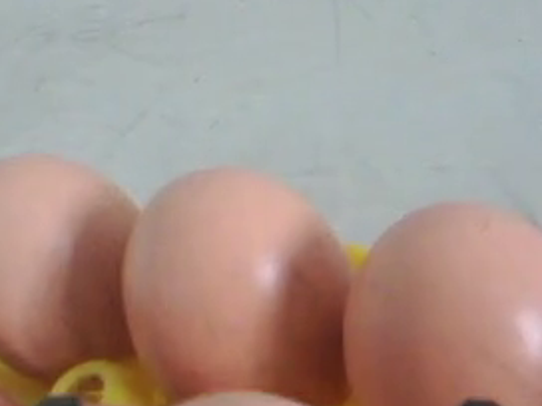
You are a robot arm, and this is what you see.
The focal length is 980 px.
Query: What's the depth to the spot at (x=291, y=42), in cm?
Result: The depth is 31.3 centimetres.
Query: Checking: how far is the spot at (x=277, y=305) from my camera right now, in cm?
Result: Estimated at 16.5 centimetres.
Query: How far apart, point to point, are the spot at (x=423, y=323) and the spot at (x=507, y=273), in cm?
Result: About 1.4 centimetres apart.
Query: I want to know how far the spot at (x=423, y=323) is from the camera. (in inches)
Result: Its depth is about 5.6 inches.
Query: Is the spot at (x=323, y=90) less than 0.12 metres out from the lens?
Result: No.
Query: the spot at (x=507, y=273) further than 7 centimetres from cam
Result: Yes.
